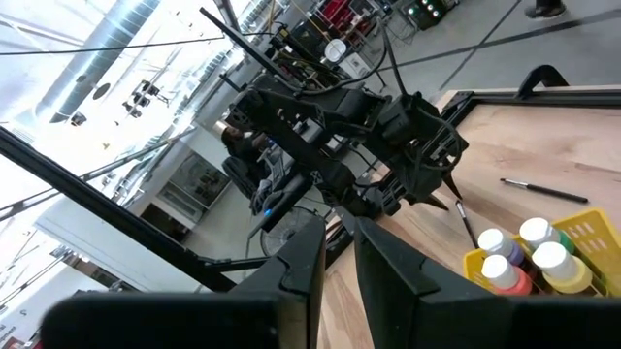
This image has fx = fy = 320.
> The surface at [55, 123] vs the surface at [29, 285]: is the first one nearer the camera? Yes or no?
yes
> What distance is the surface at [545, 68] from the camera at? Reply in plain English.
It's about 0.57m away.
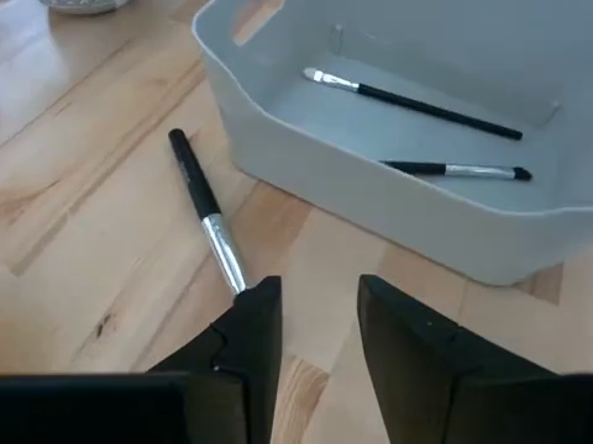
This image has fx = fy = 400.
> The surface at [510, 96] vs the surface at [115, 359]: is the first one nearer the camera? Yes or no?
no
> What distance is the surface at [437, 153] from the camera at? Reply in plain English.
It's about 0.24m away.
